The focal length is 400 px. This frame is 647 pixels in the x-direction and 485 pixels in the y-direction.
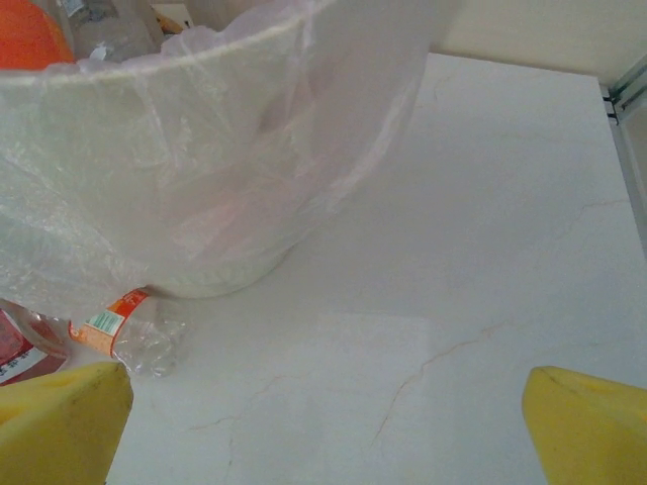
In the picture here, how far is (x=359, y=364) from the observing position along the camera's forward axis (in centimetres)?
37.3

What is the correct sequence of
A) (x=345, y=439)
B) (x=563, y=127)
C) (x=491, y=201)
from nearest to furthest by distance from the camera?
(x=345, y=439) → (x=491, y=201) → (x=563, y=127)

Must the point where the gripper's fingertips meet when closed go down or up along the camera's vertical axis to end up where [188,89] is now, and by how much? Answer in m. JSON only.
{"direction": "up", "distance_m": 0.078}

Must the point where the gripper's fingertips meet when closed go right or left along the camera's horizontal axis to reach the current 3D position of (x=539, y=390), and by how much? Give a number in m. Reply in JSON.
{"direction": "right", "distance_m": 0.048}

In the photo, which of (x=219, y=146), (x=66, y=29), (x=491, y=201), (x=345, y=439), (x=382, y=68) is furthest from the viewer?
(x=491, y=201)

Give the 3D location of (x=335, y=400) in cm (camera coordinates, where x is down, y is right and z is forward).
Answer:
(14.3, 1.2, 35.8)

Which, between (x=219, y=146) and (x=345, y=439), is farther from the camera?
(x=345, y=439)

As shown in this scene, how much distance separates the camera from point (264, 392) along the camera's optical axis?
35.4cm

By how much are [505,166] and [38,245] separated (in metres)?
0.48

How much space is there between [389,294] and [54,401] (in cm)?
35.2

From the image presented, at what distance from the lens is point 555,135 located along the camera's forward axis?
51.1cm

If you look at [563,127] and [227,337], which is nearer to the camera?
[227,337]

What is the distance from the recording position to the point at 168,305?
13.26 inches

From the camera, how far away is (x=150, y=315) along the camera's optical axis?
0.32 metres

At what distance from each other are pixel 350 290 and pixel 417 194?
0.458 ft

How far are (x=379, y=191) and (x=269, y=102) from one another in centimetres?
32.9

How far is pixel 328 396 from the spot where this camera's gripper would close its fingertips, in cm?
28.5

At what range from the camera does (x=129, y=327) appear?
1.012ft

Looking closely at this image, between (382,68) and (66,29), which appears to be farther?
(66,29)

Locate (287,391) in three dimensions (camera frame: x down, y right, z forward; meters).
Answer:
(0.134, -0.031, 0.356)

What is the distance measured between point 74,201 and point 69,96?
3.2 cm

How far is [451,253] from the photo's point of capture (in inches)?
16.83

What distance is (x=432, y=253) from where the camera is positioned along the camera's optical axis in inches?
16.73

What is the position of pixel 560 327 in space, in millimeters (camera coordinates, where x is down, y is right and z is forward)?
(89, 248, 409)

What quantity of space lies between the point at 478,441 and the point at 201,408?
0.25 m

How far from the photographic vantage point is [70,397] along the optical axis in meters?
0.07

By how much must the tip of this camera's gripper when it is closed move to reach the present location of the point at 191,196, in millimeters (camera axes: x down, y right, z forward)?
(-50, -48, 50)
